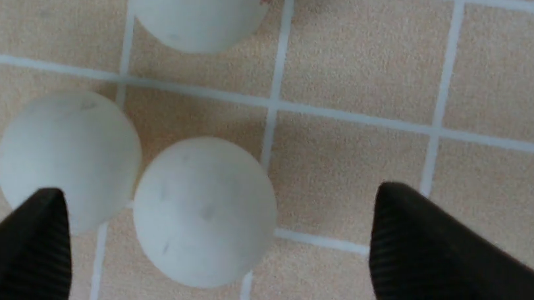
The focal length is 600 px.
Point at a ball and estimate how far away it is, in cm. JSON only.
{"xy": [204, 202], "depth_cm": 15.0}
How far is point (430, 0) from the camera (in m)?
0.17
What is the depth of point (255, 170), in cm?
15.9
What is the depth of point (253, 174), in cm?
15.7
